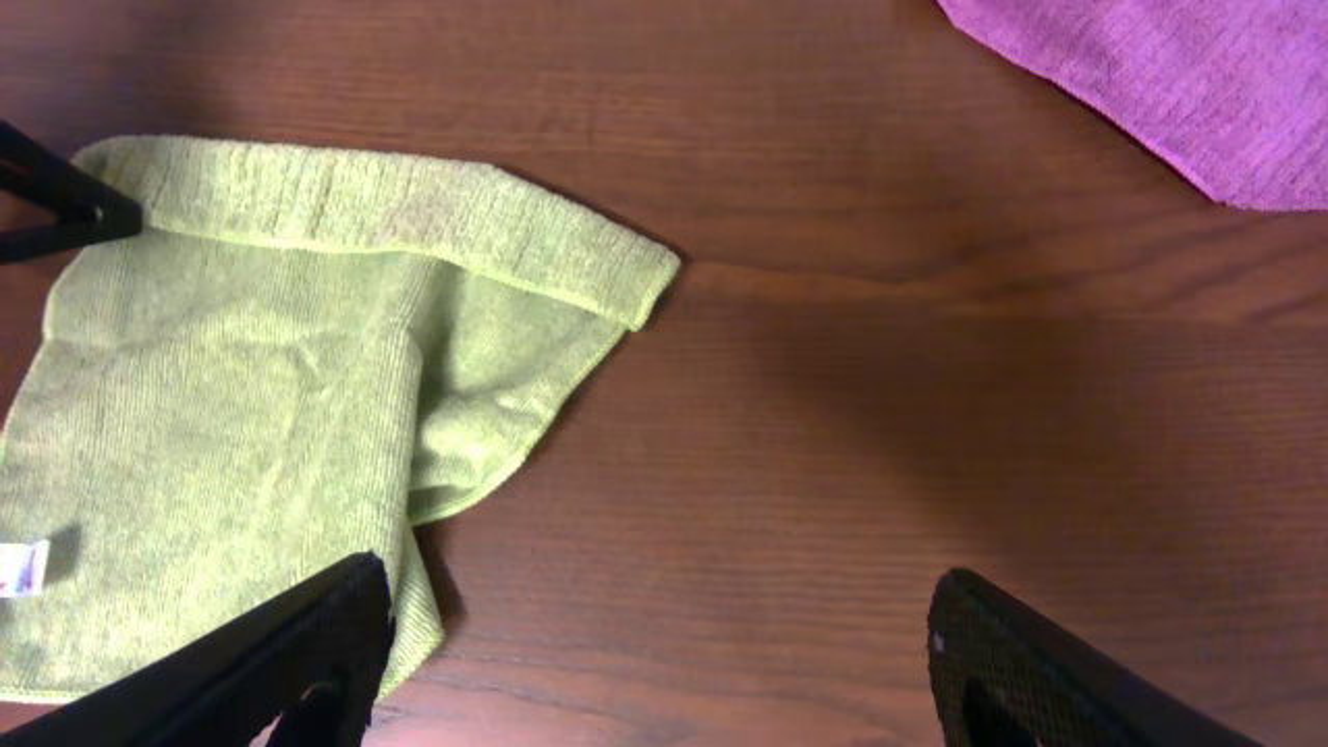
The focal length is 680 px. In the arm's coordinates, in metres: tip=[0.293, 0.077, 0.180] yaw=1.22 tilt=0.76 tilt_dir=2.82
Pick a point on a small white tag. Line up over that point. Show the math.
Small white tag: at (30, 573)
Spot straight below the gripper: (670, 609)
Gap right in the image ≈ -0.267 m
Gap up in the image ≈ 0.010 m
Image right, in the arm's axes = (cos(yaw), sin(yaw)) = (cos(1.22), sin(1.22)) = (0.344, 0.939)
Image up, in the arm's axes = (-sin(yaw), cos(yaw)) = (-0.939, 0.344)
Move = gap right * image right + gap up * image up = -0.267 * (0.344, 0.939) + 0.010 * (-0.939, 0.344) = (-0.101, -0.247) m
New position = tip + move = (0.293, 0.077) + (-0.101, -0.247) = (0.192, -0.170) m
Distance to move = sqrt((-0.101)^2 + (-0.247)^2) = 0.267 m
Lined up already (within 0.02 m)? 0.267 >= 0.02, so no
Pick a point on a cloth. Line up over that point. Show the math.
Cloth: at (320, 351)
Spot straight below the gripper: (670, 609)
Gap right in the image ≈ -0.158 m
Gap up in the image ≈ 0.107 m
Image right, in the arm's axes = (cos(yaw), sin(yaw)) = (cos(1.22), sin(1.22)) = (0.344, 0.939)
Image up, in the arm's axes = (-sin(yaw), cos(yaw)) = (-0.939, 0.344)
Move = gap right * image right + gap up * image up = -0.158 * (0.344, 0.939) + 0.107 * (-0.939, 0.344) = (-0.155, -0.112) m
New position = tip + move = (0.293, 0.077) + (-0.155, -0.112) = (0.138, -0.035) m
Distance to move = sqrt((-0.155)^2 + (-0.112)^2) = 0.191 m
Lined up already (within 0.02 m)? 0.191 >= 0.02, so no
